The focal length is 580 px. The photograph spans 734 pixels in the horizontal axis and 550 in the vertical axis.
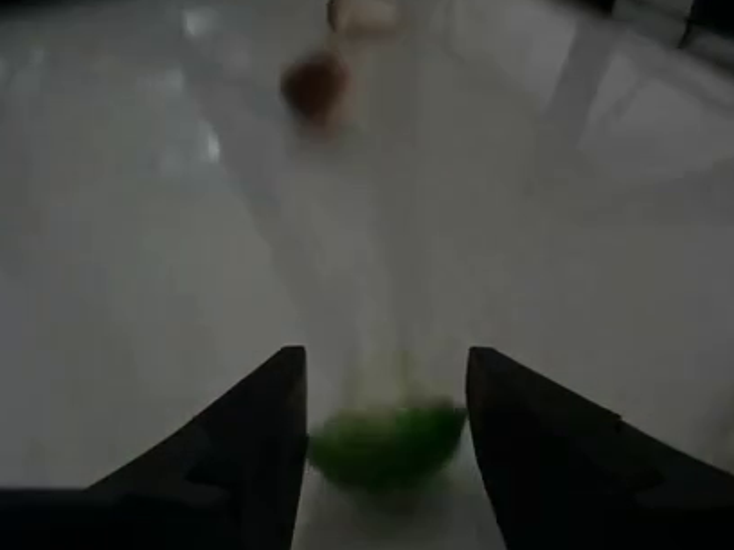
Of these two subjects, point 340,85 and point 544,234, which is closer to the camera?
point 544,234

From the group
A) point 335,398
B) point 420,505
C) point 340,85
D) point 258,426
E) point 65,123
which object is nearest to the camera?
point 258,426

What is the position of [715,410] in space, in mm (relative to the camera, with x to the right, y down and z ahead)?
(75, 29, 127)

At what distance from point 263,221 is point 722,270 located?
0.132m

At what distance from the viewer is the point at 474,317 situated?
0.152 meters

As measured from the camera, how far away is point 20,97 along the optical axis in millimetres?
273

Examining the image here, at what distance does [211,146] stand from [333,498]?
0.497 ft

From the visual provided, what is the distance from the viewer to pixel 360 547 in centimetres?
11.2

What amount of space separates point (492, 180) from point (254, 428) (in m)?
0.141

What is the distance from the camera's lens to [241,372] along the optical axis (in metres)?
0.146

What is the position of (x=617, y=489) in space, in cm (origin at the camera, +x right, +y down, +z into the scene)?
(2.6, 2.2, 6.2)

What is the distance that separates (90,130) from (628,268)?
214 mm

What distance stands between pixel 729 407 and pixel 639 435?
0.070 metres

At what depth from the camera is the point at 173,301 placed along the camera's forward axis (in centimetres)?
16.6

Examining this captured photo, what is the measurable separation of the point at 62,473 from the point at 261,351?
5.4cm

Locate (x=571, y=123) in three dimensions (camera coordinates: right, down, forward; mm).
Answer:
(73, -54, 211)

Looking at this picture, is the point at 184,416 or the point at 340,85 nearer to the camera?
the point at 184,416

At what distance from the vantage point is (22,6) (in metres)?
0.365

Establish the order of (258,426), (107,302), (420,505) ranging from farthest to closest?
(107,302)
(420,505)
(258,426)

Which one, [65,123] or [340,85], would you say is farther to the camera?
[65,123]

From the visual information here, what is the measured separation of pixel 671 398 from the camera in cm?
13.1

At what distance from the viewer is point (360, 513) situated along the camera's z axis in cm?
11.7

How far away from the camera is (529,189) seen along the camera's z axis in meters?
0.186
